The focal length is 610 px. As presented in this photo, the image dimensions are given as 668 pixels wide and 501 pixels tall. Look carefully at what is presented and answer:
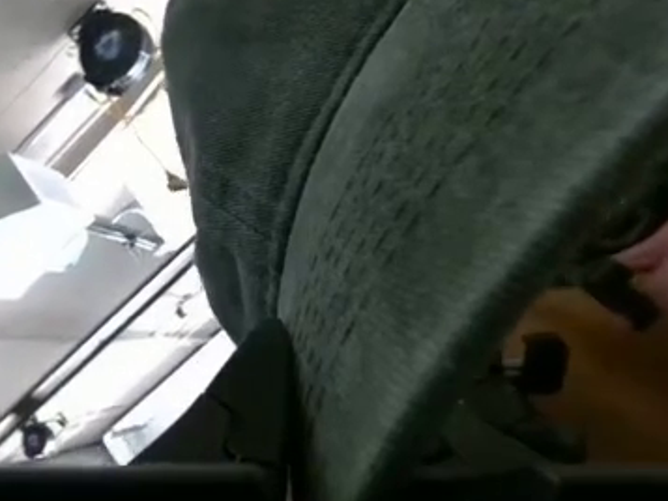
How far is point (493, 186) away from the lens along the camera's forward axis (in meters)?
0.074

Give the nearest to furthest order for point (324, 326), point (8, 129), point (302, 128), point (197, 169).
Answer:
point (324, 326) < point (302, 128) < point (197, 169) < point (8, 129)

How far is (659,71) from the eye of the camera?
0.220ft

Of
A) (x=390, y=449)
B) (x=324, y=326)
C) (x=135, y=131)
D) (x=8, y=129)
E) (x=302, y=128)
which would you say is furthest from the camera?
(x=135, y=131)

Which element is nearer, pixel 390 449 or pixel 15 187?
pixel 390 449

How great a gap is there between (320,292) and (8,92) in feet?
9.974

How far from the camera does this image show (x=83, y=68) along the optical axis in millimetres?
2726

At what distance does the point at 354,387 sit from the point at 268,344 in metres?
0.018

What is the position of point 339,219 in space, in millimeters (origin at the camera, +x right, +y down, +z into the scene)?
(1, -5, 92)

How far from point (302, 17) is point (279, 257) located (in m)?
0.049

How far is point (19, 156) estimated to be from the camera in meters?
2.956

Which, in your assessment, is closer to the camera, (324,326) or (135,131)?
(324,326)

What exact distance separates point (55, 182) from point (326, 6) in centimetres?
335.9

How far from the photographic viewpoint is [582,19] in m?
0.076

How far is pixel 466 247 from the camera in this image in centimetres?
7.4

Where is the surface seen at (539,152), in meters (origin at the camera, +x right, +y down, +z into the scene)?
(0.023, -0.011, 0.072)

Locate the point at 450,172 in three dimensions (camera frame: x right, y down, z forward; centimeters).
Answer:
(1.4, -1.0, 7.9)

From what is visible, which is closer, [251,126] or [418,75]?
[418,75]

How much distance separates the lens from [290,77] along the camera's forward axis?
0.119 meters

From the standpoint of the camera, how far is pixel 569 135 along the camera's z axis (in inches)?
2.78

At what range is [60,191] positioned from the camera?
3.061 meters

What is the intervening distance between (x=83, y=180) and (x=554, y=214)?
11.739 feet

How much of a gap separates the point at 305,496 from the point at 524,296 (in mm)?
37
